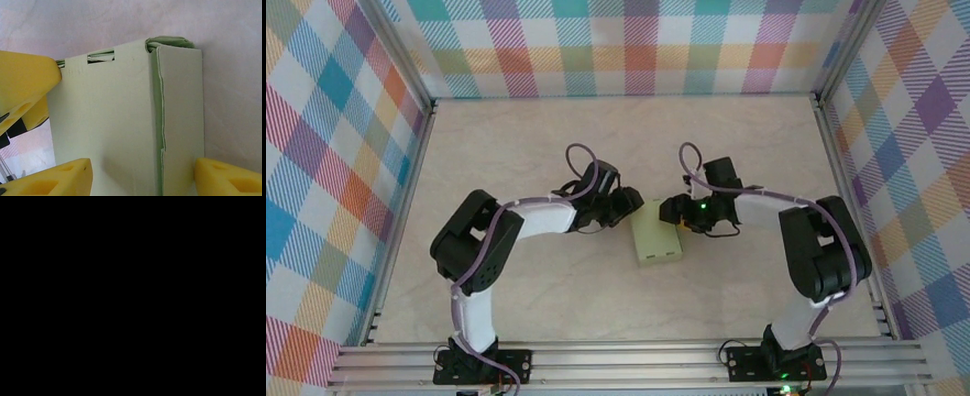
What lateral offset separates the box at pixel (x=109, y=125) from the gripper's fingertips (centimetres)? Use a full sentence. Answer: In the left-right direction, the box at pixel (x=109, y=125) is displaced from the claw by 1.6 cm to the left.
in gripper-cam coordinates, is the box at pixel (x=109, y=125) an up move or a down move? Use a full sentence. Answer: In the wrist camera image, pointing straight at the box at pixel (x=109, y=125) requires the gripper to move up.
